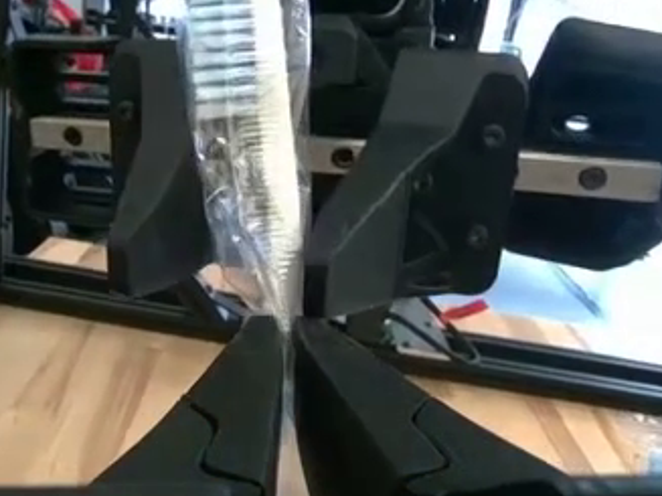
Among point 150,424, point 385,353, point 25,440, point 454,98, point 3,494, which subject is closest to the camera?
point 3,494

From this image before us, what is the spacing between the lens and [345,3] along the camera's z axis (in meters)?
0.192

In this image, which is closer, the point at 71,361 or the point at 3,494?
the point at 3,494

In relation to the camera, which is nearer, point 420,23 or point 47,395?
point 420,23

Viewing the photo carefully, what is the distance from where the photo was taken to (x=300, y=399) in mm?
98

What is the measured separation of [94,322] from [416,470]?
0.562 meters

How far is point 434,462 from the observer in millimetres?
64

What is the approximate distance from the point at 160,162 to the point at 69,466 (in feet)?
1.121

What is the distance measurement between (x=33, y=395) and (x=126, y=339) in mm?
111

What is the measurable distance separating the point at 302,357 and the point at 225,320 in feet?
1.676

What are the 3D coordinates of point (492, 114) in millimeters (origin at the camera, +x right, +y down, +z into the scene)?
(38, -32, 164)

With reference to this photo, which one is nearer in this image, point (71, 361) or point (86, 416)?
point (86, 416)

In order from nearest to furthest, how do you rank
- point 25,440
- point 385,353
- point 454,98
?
point 454,98 < point 25,440 < point 385,353

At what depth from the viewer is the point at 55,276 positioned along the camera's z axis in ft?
2.016

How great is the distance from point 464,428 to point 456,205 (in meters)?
0.104

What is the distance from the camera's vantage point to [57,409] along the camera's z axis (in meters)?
0.456

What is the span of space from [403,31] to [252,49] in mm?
93

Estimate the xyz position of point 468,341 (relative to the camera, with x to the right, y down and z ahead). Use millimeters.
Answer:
(126, 87, 645)

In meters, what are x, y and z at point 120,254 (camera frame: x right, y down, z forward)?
(-0.039, 0.001, 0.119)

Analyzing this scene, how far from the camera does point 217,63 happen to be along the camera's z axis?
0.116 metres

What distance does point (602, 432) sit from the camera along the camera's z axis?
0.585m

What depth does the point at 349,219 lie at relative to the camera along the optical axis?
126mm

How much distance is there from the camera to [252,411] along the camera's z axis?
7.1cm
